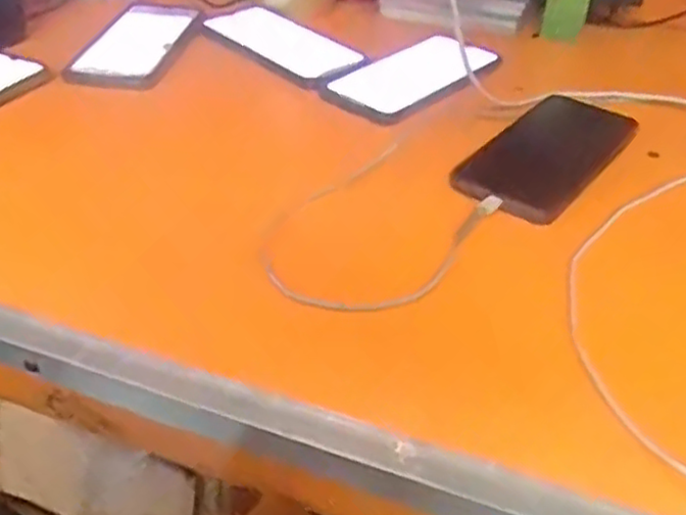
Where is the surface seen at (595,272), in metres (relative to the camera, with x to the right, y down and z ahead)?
(0.155, 0.009, 0.432)

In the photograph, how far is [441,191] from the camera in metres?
0.611

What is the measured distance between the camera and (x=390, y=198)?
0.610 m

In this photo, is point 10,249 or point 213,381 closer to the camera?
point 213,381

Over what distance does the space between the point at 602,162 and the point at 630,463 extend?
21.3cm

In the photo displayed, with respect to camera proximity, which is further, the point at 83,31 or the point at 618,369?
the point at 83,31

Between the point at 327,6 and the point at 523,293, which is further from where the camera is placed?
the point at 327,6

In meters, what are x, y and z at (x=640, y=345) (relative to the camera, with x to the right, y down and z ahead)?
(0.176, 0.052, 0.416)

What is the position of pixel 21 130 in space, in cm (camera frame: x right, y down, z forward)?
(-27.0, -10.7, 59.1)

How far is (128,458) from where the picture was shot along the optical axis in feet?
2.388

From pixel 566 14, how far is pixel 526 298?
0.384 metres

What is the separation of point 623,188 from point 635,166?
0.097ft

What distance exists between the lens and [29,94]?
575 mm

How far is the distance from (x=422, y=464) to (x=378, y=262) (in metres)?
0.346

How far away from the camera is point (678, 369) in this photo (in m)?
0.408

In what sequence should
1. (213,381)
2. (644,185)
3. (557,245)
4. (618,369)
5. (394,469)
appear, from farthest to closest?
(644,185) > (557,245) > (618,369) > (213,381) > (394,469)

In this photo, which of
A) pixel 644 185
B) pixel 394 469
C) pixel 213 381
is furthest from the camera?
pixel 644 185

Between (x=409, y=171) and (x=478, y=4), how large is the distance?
0.760ft

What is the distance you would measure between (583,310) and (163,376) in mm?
248

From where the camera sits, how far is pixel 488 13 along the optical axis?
0.723m

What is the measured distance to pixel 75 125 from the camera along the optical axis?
607 millimetres

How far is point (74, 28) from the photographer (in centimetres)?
73.9

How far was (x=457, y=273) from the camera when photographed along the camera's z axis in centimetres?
47.9
